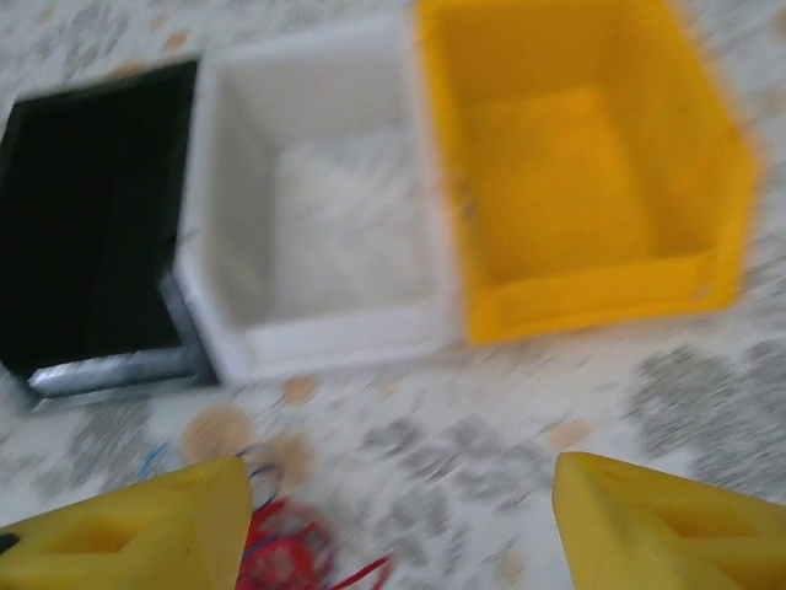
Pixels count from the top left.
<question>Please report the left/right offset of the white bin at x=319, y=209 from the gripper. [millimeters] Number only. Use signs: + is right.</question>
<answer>-48</answer>
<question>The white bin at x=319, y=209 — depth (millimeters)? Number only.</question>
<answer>304</answer>
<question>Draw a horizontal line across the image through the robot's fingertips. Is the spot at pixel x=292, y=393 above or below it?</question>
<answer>above</answer>
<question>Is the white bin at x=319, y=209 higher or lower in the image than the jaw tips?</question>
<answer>higher</answer>
